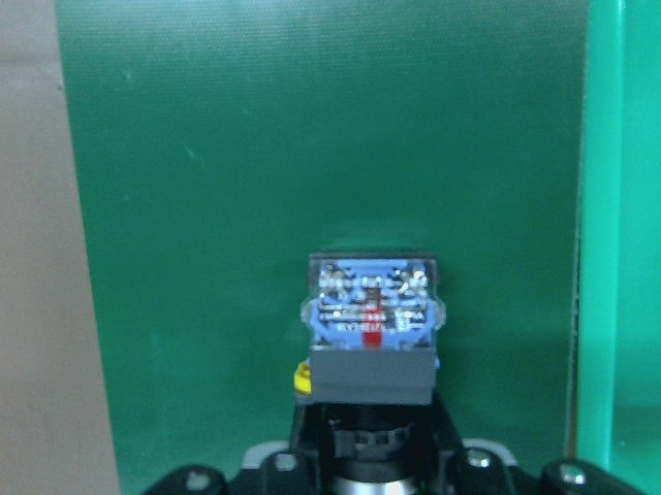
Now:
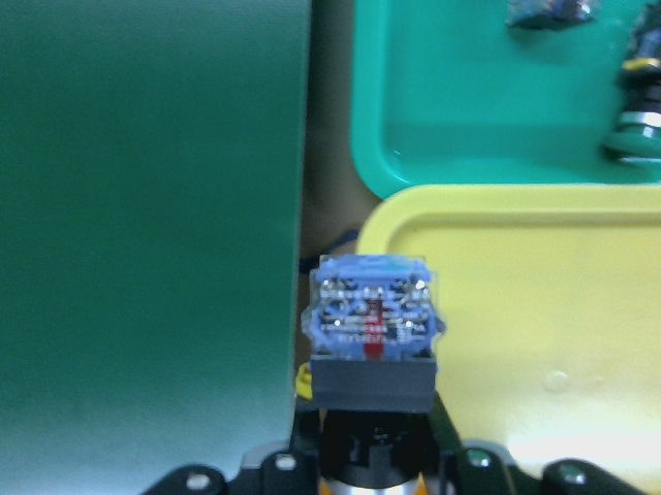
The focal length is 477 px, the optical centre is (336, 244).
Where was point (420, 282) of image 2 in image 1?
moved
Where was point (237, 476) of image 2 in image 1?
on the gripper
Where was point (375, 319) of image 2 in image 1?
moved
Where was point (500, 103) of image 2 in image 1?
out of view
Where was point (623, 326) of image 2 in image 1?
out of view
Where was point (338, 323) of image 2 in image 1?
moved
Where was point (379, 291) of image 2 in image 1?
moved
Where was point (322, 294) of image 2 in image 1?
moved
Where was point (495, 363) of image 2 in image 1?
out of view
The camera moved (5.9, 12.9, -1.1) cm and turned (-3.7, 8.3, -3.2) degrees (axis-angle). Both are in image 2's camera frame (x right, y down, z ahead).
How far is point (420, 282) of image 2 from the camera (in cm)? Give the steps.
In image 1: it moved, so can't triangulate
Depth by eye ≈ 13.0 cm
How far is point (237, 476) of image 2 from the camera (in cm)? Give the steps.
In image 1: it moves with the camera, so can't triangulate
Depth by eye ≈ 11.4 cm
